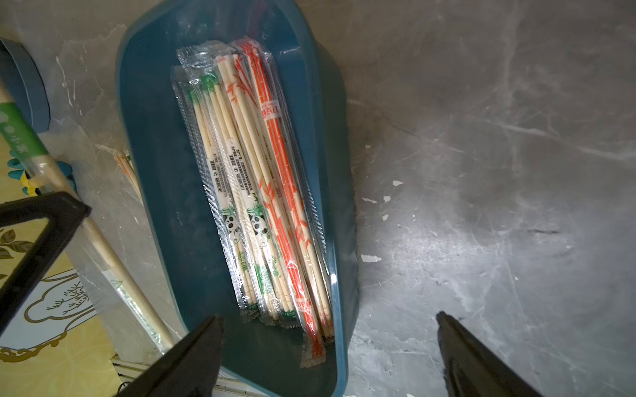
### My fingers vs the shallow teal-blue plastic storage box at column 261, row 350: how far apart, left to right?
2.1 in to the left, more or less.

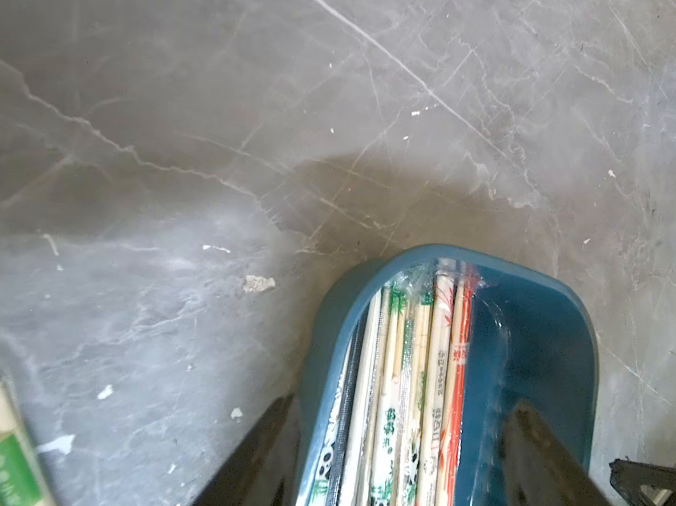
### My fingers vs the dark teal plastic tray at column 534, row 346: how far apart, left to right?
3.5 in to the right, more or less.

